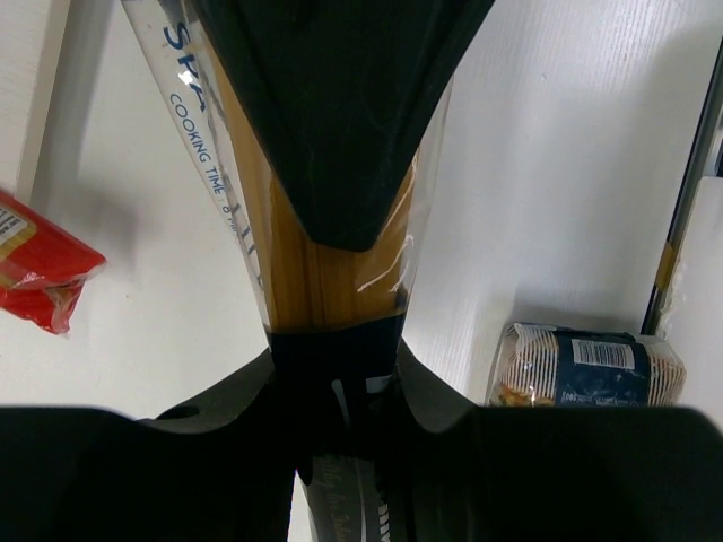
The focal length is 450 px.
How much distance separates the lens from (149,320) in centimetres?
41.7

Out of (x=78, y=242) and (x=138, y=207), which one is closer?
(x=78, y=242)

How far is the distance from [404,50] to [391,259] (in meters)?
0.036

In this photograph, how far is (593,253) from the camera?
359mm

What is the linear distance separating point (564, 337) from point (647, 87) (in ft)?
0.652

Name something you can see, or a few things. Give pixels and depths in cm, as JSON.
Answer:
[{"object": "blue label", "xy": [589, 367], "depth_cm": 31.7}, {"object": "thin shelf leg", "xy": [689, 169], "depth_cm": 33.8}, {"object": "red pack", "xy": [34, 254], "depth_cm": 30.7}]

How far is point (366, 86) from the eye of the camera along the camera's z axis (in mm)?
66

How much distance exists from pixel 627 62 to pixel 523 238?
0.492 feet

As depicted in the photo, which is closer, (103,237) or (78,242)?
(78,242)

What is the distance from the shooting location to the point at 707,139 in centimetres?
33.3

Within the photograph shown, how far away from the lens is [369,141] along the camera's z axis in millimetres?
70

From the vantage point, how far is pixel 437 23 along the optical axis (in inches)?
2.47

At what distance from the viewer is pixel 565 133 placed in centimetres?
34.4

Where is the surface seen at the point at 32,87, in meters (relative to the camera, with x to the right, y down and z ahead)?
(-0.240, -0.137, 0.320)

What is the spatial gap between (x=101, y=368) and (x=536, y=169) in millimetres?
441

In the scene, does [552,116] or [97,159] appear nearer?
[552,116]

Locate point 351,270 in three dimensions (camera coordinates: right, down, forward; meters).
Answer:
(-0.002, -0.001, 0.083)

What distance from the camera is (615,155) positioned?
34.3 cm
